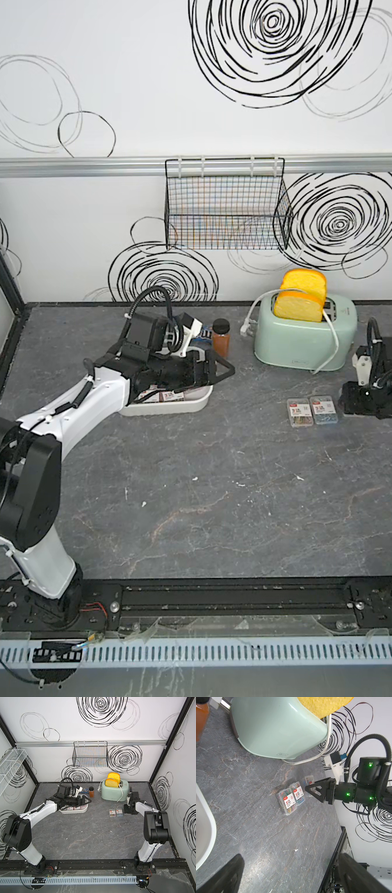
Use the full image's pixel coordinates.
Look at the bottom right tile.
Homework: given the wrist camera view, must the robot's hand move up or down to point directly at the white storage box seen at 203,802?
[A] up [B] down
[A] up
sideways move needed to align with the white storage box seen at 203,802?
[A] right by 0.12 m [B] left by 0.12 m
[B] left by 0.12 m
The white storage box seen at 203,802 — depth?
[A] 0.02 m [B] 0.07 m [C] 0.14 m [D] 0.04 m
[C] 0.14 m
